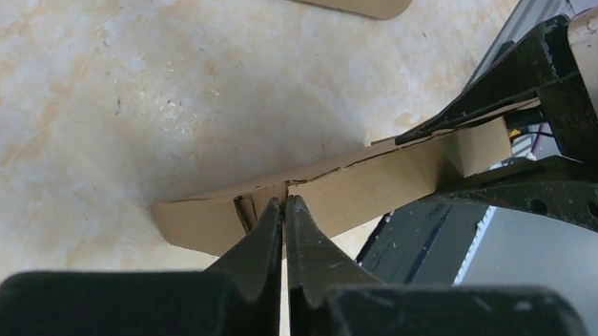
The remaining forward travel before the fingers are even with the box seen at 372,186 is 3.5 cm.
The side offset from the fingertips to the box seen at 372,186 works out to 4.1 cm to the right.
